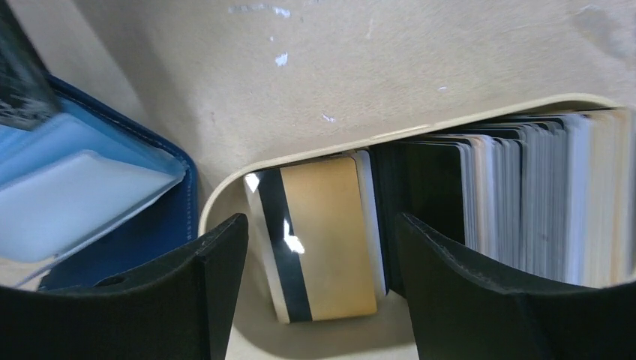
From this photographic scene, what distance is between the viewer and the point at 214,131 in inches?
6.81

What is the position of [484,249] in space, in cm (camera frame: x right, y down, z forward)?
(6.5, 2.6, 13.1)

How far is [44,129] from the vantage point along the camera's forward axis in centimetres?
12.2

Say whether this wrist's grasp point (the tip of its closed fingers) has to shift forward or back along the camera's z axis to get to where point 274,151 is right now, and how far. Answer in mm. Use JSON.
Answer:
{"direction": "forward", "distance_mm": 25}

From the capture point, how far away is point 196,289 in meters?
0.09

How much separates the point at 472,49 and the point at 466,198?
0.08 meters

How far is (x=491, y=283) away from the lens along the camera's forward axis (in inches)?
2.73

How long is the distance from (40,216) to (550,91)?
241mm

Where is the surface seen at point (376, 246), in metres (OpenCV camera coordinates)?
(0.029, 0.033, 0.178)

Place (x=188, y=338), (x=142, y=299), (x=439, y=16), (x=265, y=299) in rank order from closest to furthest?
1. (x=142, y=299)
2. (x=188, y=338)
3. (x=439, y=16)
4. (x=265, y=299)

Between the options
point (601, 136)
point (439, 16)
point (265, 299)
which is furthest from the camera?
point (265, 299)

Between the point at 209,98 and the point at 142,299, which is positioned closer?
the point at 142,299

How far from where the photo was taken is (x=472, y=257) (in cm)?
9.2

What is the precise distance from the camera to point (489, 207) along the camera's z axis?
127mm

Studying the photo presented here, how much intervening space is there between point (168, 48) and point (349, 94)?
0.309 ft

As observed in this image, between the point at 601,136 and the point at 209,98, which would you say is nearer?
the point at 601,136

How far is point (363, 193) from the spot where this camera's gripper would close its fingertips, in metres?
0.03

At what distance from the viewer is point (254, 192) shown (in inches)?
6.26

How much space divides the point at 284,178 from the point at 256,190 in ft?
0.05

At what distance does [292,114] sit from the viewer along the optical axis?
0.554 feet

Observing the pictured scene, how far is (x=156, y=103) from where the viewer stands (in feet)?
0.56

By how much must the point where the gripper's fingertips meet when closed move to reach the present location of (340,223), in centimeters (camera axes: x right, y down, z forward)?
(1.0, 0.3, 1.2)

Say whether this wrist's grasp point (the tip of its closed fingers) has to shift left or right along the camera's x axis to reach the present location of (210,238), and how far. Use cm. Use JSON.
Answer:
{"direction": "left", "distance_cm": 3.7}

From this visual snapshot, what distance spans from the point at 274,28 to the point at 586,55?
0.500ft

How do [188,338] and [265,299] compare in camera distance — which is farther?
[265,299]

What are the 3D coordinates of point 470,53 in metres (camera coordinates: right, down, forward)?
(0.072, -0.064, 0.158)

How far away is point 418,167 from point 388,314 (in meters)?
0.08
